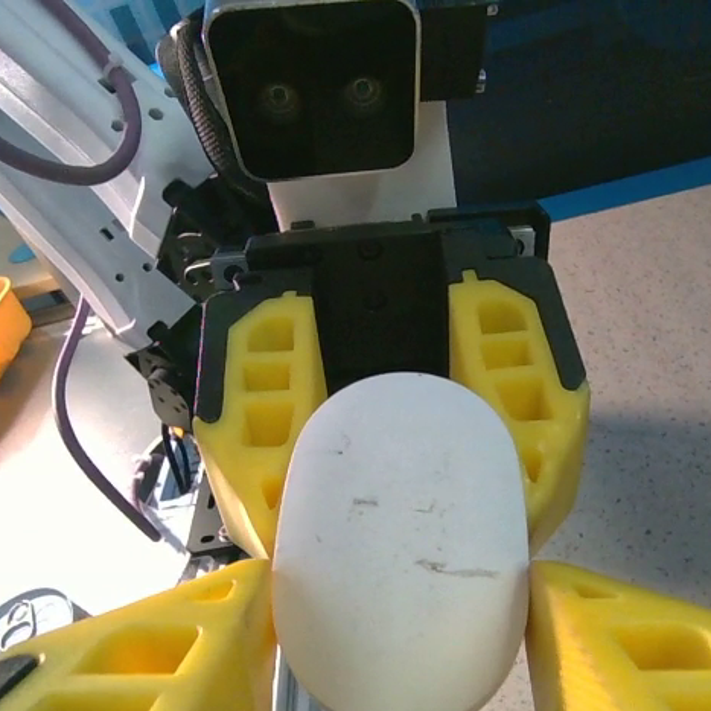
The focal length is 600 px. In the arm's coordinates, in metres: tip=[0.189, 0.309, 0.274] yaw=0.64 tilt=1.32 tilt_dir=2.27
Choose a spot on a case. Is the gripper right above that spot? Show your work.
Case: at (404, 548)
Going straight down, the gripper lands at: (402, 592)
Offset right in the image ≈ 0.002 m
Offset up in the image ≈ 0.003 m
Image right, in the arm's axes = (cos(yaw), sin(yaw)) = (cos(0.64), sin(0.64)) = (0.802, 0.597)
Image up, in the arm's axes = (-sin(yaw), cos(yaw)) = (-0.597, 0.802)
Move = offset right × image right + offset up × image up = 0.002 × (0.802, 0.597) + 0.003 × (-0.597, 0.802) = (0.000, 0.004) m
New position = tip + move = (0.189, 0.309) + (0.000, 0.004) = (0.189, 0.313) m
Length of the move = √(0.000² + 0.004²) = 0.004 m
Lined up (within 0.02 m)? 0.004 < 0.02, so yes
